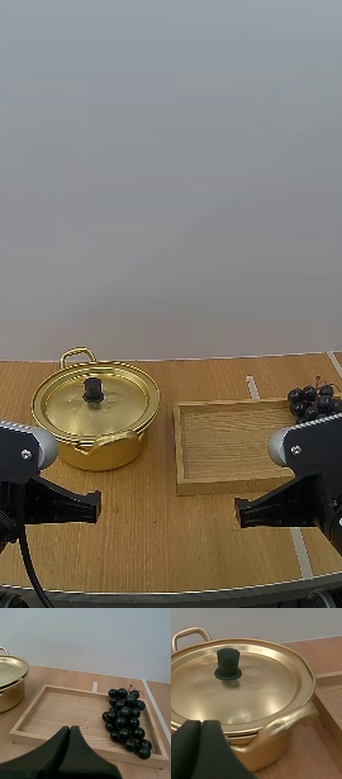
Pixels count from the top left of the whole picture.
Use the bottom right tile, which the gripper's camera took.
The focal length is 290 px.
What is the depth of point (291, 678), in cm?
29.5
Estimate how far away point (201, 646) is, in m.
0.36
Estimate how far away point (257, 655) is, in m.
0.34
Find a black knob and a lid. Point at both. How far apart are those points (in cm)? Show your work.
Black knob: pixel (228, 663), depth ~ 27.9 cm
Lid: pixel (231, 688), depth ~ 27.4 cm
Offset in the image plane ~ 2.3 cm
Depth offset = 27.9 - 27.4 = 0.5 cm
Distance = sqrt(offset in the image plane**2 + depth offset**2) = sqrt(2.3**2 + 0.5**2) = 2.4 cm
